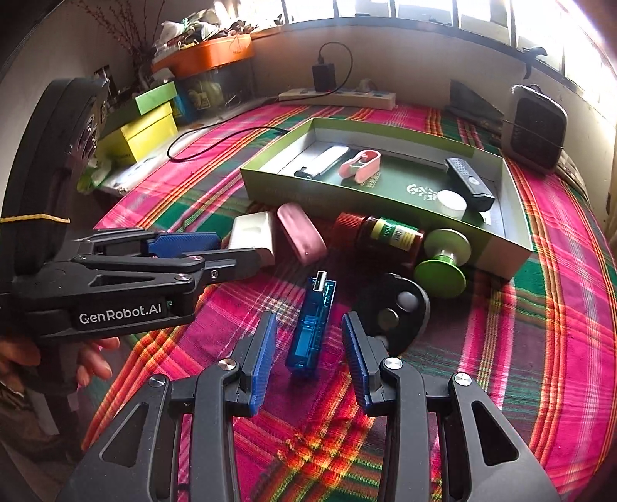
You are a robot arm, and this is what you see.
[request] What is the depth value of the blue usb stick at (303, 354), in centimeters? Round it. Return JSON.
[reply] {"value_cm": 11}
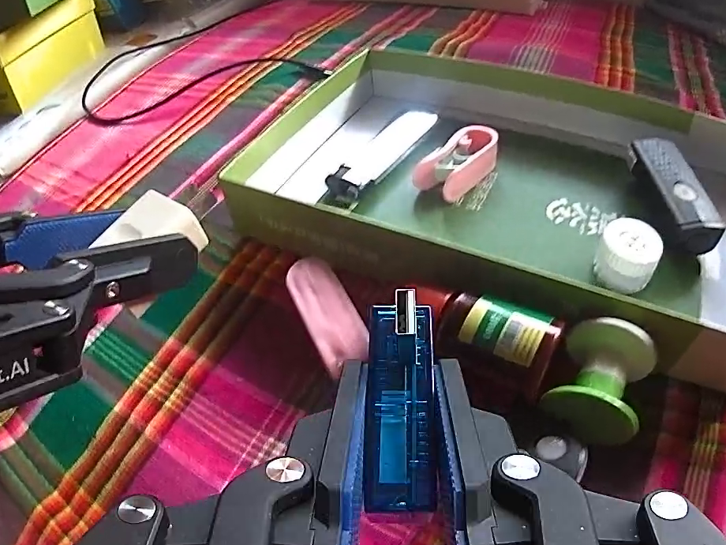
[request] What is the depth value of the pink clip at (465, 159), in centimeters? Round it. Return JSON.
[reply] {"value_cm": 23}
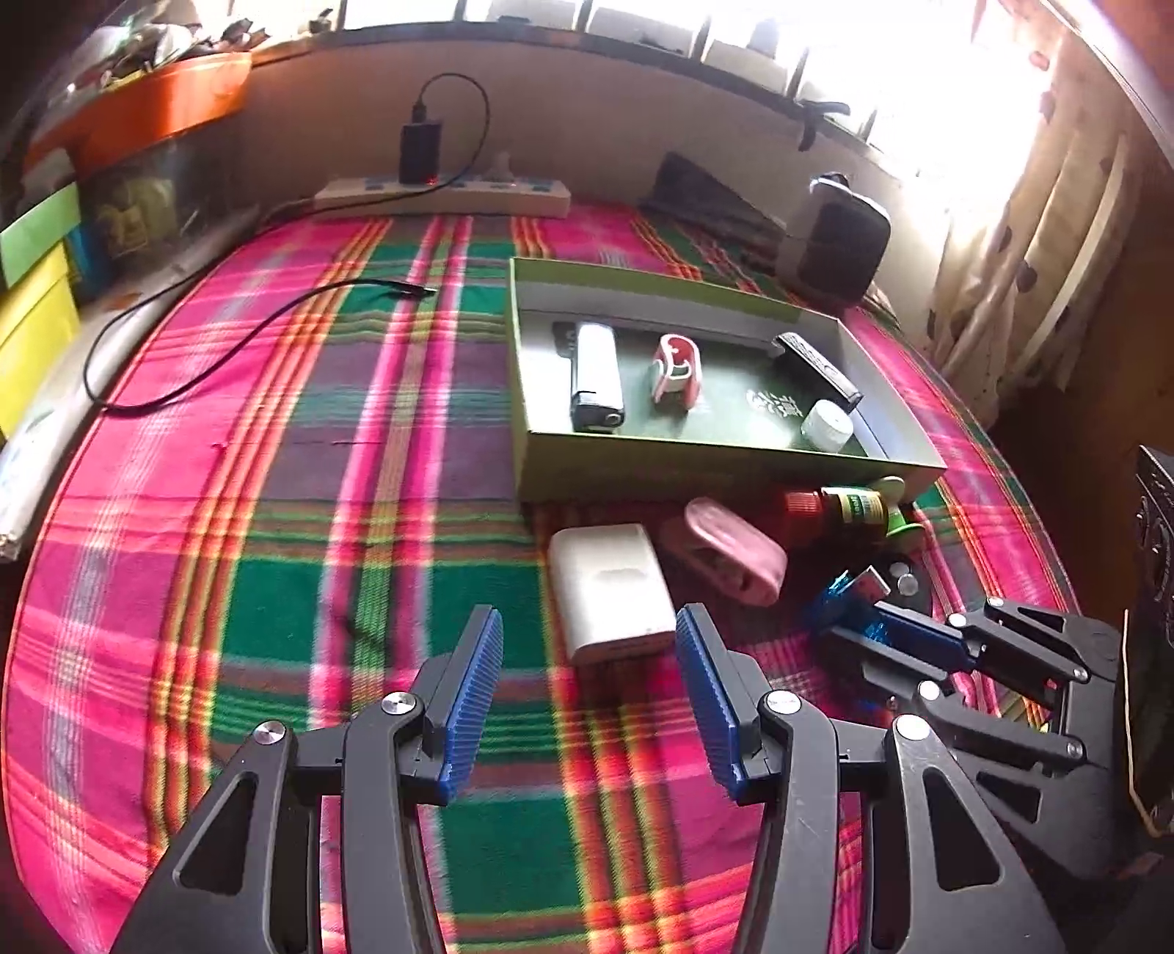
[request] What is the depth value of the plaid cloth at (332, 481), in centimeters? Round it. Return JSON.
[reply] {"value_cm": 16}
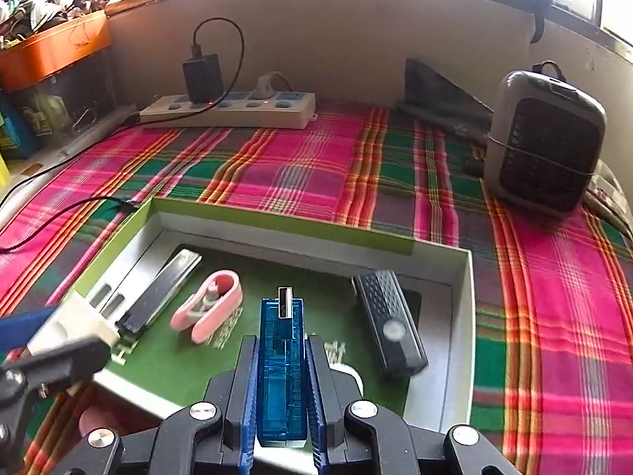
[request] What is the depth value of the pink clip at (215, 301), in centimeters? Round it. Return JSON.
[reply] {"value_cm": 20}
